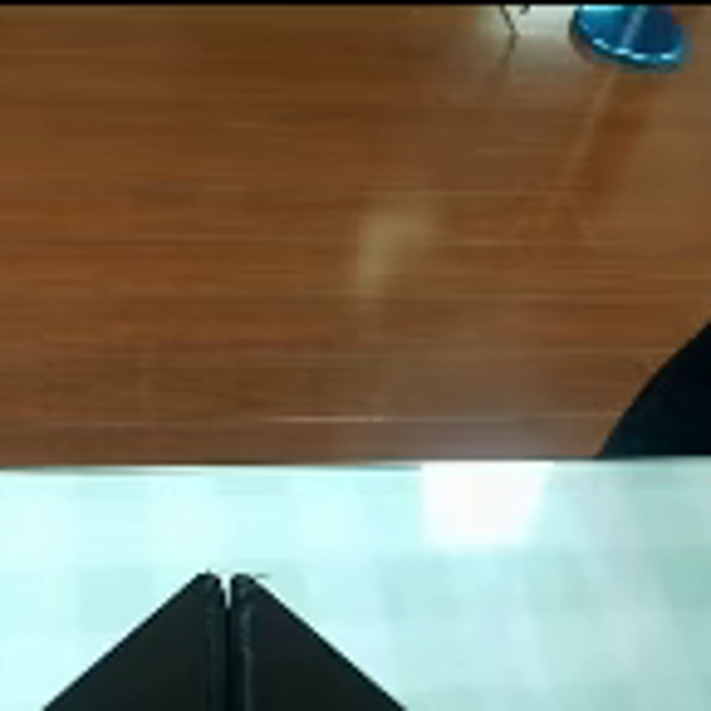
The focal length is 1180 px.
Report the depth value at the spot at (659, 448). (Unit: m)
The spot at (659, 448) sits about 0.969 m away.
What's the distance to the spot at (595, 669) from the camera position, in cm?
The spot at (595, 669) sits about 59.5 cm away.
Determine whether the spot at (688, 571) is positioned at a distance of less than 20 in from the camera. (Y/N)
N.
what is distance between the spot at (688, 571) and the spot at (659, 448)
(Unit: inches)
Best guess: 12.9 in.
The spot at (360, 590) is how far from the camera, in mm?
Its depth is about 599 mm.
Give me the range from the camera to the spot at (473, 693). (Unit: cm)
The spot at (473, 693) sits about 57.2 cm away.
